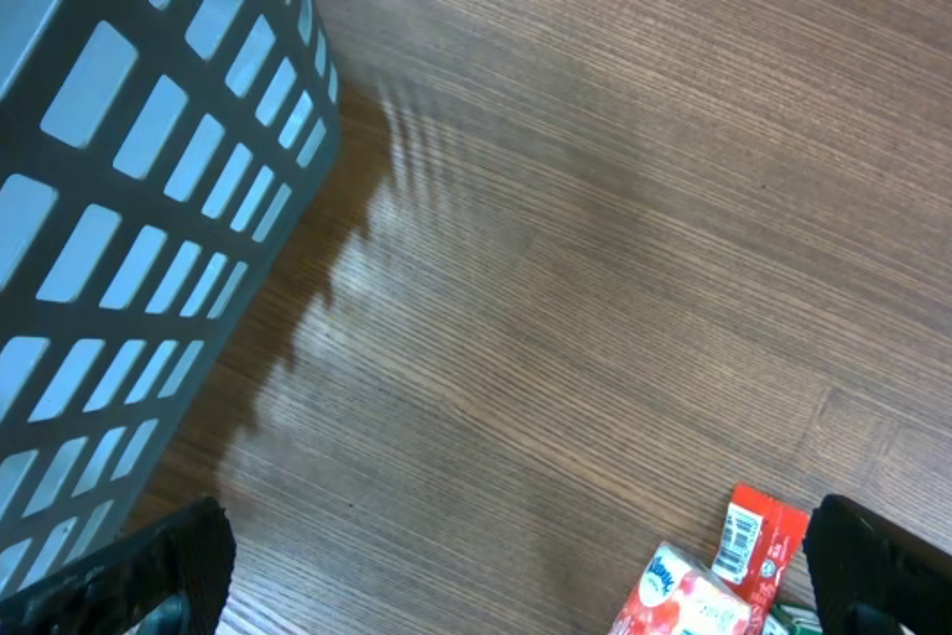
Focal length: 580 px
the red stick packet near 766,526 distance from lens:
27 centimetres
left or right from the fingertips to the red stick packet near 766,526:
right
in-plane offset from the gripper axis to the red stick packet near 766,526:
11 centimetres right, 13 centimetres down
